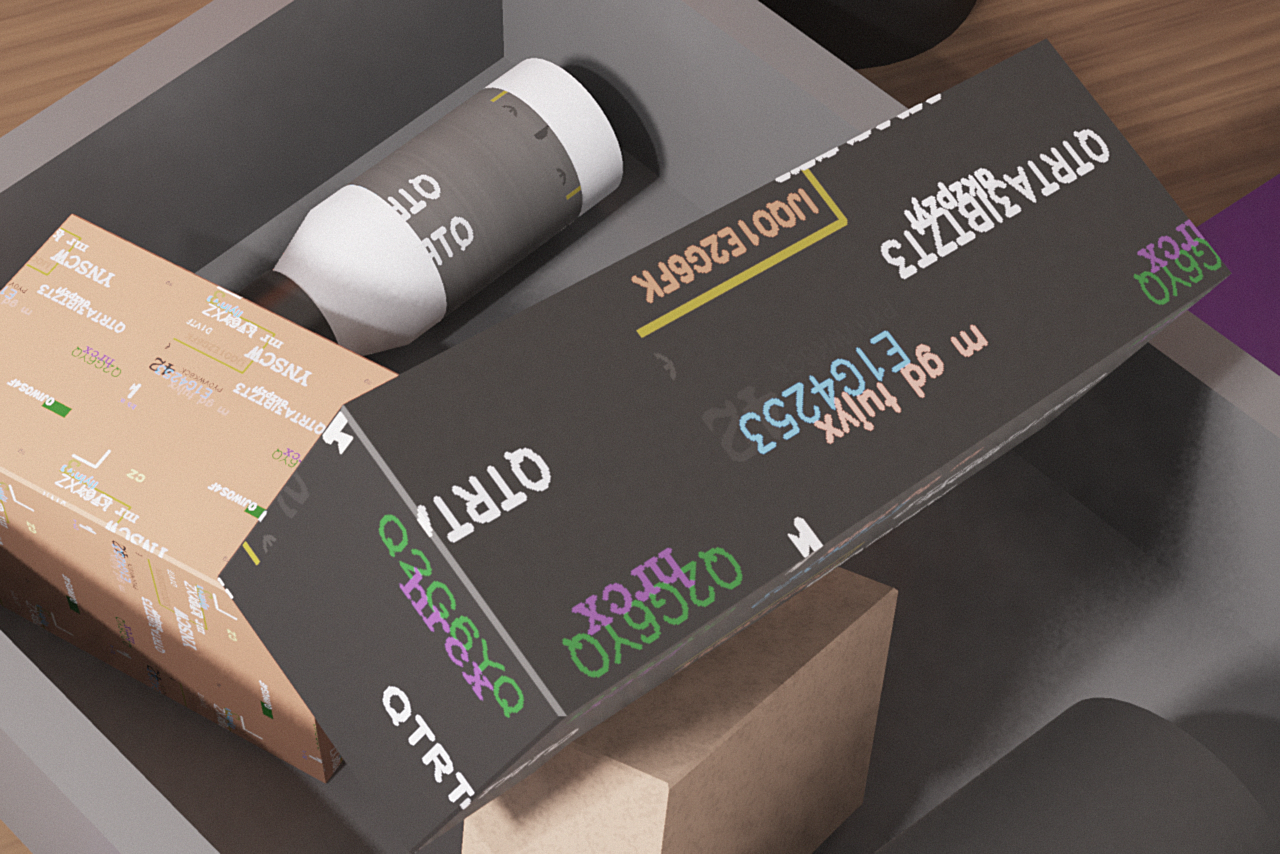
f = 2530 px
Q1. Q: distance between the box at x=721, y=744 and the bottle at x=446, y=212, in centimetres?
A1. 20 cm.

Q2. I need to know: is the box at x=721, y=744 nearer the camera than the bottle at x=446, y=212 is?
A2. Yes.

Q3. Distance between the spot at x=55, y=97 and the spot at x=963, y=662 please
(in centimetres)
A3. 30 cm.

